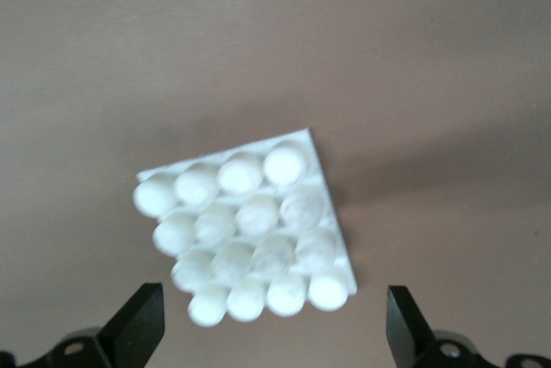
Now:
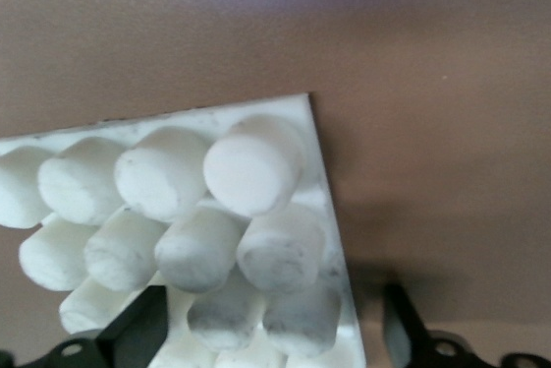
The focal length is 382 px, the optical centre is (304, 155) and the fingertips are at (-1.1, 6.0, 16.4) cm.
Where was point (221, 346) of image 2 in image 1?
[273, 272]
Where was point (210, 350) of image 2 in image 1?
[265, 282]
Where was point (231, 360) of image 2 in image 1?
[278, 284]
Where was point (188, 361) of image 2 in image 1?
[251, 292]
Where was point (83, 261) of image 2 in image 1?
[194, 230]
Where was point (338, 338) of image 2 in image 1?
[337, 266]
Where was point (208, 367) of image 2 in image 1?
[264, 295]
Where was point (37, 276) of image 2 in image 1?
[166, 244]
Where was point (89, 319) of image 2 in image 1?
[193, 271]
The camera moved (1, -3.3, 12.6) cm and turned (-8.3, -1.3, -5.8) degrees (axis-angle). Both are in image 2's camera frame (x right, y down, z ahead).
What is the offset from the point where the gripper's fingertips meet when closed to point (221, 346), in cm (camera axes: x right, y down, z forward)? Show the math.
Same point in image 1: (273, 272)
Lens distortion: small
Corrected for the turn = (273, 272) rotated by (8.3, 1.3, 5.8) degrees = (274, 210)
Shift in y = 210 - 346 = -136 px
Pixels from centre = 210 - 155 = 55 px
Depth = (focal length * move down - pixels from centre * move ahead) / shift = (382 * (-3.3) - 55 * 12.6) / (-136) = (-1260.6 - 693) / (-136) = -1953.6 / (-136) = 14.4 cm
Right of the camera ≈ -3.1 cm
Down from the camera ≈ 7.4 cm
From the fingertips = (right, down, depth) - fingertips = (-3.1, 7.4, 14.4) - (-1.1, 6.0, 16.4) = (-2.0, 1.4, -2.0) cm
Is that point where the fingertips would close? maybe
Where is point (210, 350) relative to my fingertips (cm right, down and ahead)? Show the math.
Same point in image 1: (265, 282)
Lens distortion: small
Corrected for the turn = (265, 282) rotated by (8.3, 1.3, 5.8) degrees = (266, 219)
Shift in y = 219 - 350 = -131 px
Pixels from centre = 219 - 155 = 64 px
Depth = (focal length * move down - pixels from centre * move ahead) / shift = (382 * (-3.3) - 64 * 12.6) / (-131) = (-1260.6 - 806.4) / (-131) = -2067 / (-131) = 15.8 cm
Right of the camera = (x - centre x) * depth / focal length = (210 - 304) * 15.8 / 382 = -3.9 cm
Down from the camera = (y - centre y) * depth / focal length = (350 - 155) * 15.8 / 382 = 8.1 cm
From the fingertips = (right, down, depth) - fingertips = (-3.9, 8.1, 15.8) - (-1.1, 6.0, 16.4) = (-2.8, 2.1, -0.6) cm
Is that point where the fingertips would close? no
